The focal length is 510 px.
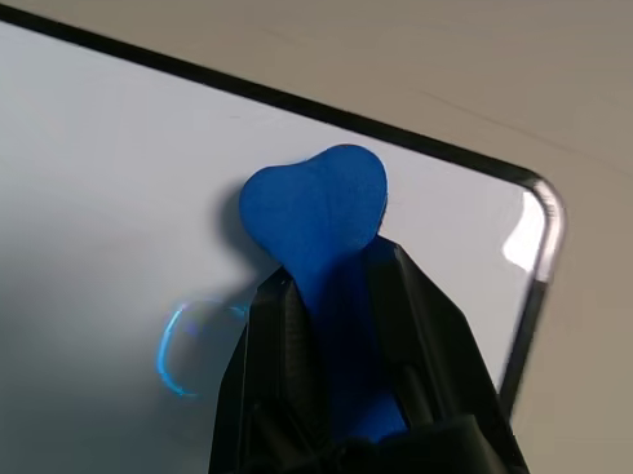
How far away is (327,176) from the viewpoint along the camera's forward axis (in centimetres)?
12.9

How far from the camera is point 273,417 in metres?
0.088

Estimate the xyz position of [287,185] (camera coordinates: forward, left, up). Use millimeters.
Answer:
(130, 7, 13)

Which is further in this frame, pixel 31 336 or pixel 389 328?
pixel 31 336

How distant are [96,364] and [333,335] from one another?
0.261ft

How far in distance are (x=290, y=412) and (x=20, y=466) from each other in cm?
11.2

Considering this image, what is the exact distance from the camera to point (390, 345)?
0.297 feet

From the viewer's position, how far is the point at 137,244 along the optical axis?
0.515 ft

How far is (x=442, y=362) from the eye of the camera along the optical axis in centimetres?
8.9

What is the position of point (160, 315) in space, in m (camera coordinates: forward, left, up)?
(0.157, 0.048, -0.024)

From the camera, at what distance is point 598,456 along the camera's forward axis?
16.4 centimetres

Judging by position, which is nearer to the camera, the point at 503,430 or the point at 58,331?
the point at 503,430

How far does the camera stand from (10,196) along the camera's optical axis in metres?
0.156

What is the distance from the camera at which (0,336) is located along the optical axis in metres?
0.154

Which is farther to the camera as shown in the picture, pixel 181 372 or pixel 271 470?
pixel 181 372

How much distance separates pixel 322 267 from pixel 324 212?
0.046 feet

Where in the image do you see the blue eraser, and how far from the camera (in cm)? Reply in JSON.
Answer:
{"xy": [313, 208], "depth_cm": 12.8}
